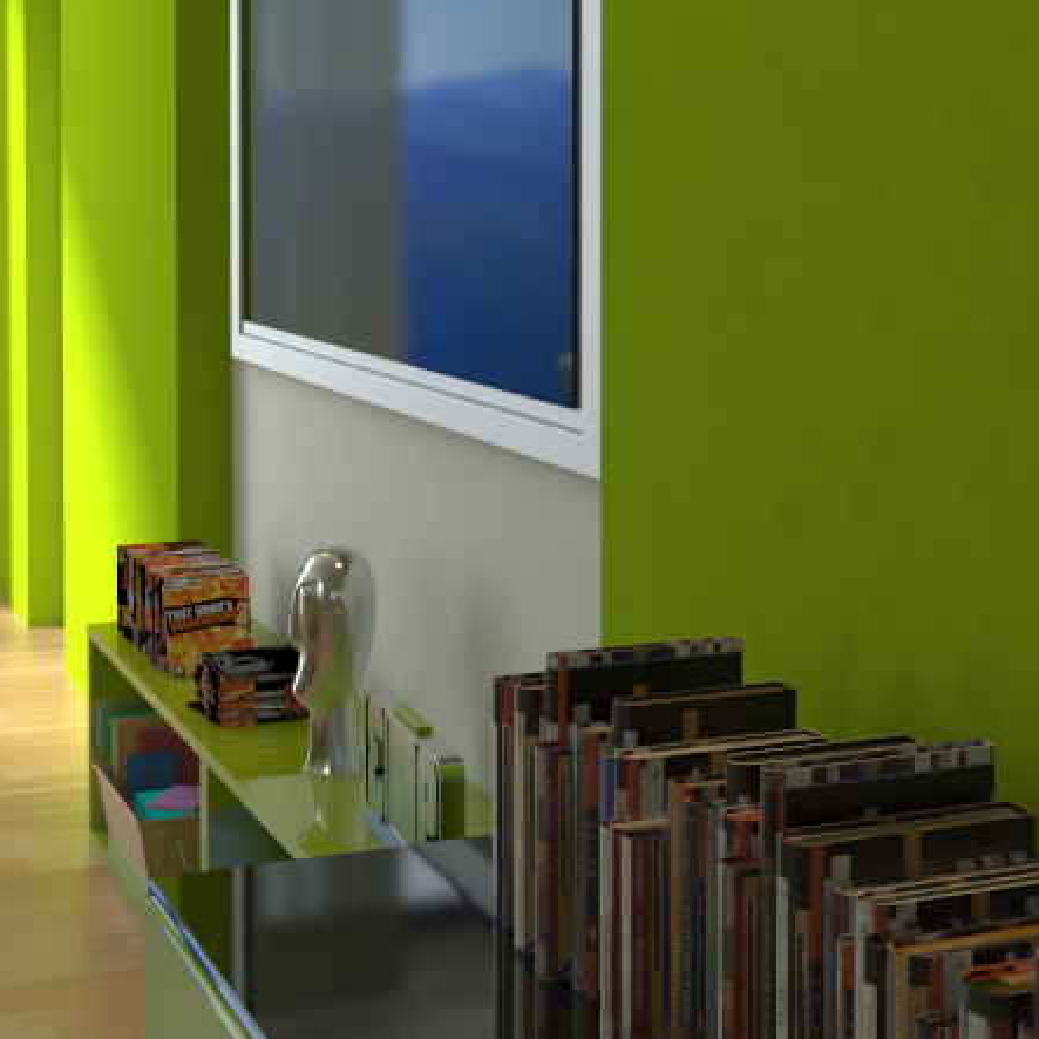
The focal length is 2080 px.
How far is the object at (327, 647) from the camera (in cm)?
278.1
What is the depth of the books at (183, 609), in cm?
345.3
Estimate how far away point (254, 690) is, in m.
3.034
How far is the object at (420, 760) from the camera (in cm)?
242.3
